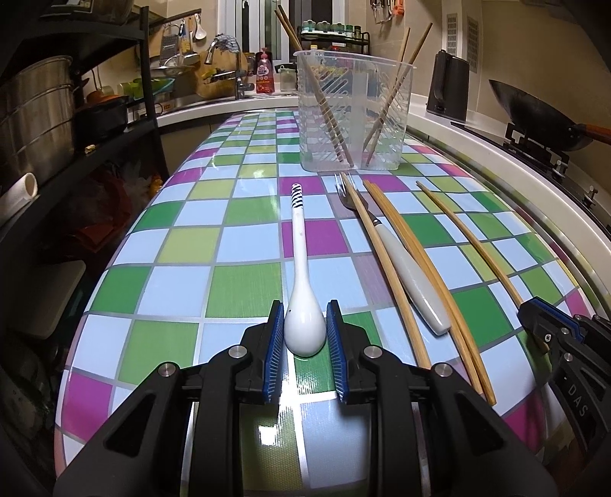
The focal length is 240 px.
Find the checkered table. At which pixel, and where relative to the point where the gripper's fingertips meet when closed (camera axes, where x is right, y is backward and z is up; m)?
(244, 214), offset (-0.055, -0.076, 0.066)

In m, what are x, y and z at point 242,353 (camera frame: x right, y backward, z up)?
(-0.023, -0.076, -0.037)

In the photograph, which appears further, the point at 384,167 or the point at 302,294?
the point at 384,167

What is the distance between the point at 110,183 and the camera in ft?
1.659

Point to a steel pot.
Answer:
(34, 115)

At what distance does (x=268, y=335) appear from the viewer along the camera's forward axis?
90 mm

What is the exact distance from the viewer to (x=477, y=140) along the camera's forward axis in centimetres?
33.4

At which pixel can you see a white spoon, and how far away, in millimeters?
(300, 260), 152 millimeters

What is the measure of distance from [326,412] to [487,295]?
0.138 metres

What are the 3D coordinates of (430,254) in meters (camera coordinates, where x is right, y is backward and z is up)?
(0.098, -0.167, -0.004)

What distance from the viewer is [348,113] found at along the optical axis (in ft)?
0.809

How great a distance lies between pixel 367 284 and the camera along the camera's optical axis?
0.147 metres

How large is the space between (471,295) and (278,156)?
0.301 m

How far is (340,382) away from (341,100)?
0.276m

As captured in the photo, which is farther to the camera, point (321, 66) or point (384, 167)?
point (384, 167)

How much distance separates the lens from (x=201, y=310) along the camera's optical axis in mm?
127

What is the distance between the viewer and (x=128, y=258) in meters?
0.156

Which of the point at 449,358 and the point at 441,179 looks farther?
the point at 441,179

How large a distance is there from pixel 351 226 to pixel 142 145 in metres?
0.917

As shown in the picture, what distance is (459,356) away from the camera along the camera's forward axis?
0.332 ft
